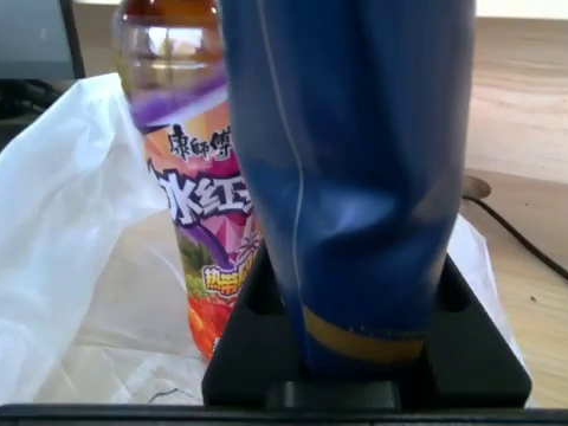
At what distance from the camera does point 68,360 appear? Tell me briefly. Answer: Seen from the camera, point 68,360 lies at a depth of 22.6 cm.
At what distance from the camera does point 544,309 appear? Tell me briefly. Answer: Seen from the camera, point 544,309 lies at a depth of 24.4 cm.
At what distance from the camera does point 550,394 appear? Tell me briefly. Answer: Seen from the camera, point 550,394 lies at a depth of 19.6 cm.
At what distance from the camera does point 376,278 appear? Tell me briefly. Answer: Seen from the camera, point 376,278 lies at a depth of 5.3 cm.
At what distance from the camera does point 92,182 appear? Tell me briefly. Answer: Seen from the camera, point 92,182 lies at a depth of 24.1 cm.
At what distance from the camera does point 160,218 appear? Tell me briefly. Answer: Seen from the camera, point 160,218 lies at a depth of 28.7 cm.
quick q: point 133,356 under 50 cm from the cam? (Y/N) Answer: Y
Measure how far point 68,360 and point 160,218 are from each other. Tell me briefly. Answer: Point 68,360 and point 160,218 sit about 10.4 cm from each other.
